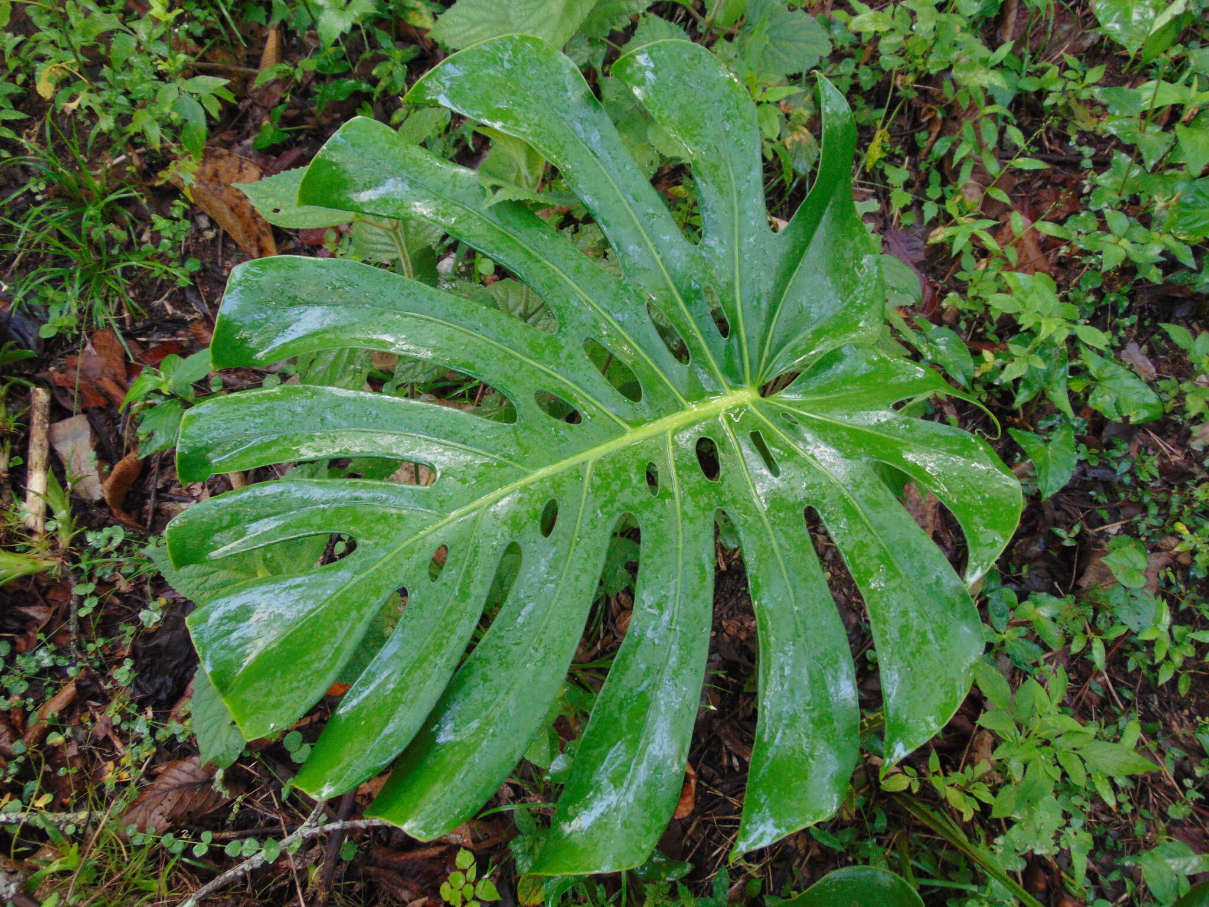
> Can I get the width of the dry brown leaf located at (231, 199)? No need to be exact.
2 inches
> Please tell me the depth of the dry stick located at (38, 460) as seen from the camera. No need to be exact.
26 inches
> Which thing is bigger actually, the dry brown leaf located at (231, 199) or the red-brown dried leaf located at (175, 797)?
The dry brown leaf
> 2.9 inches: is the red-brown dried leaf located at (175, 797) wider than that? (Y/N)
N
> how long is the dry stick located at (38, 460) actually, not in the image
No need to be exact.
5 inches
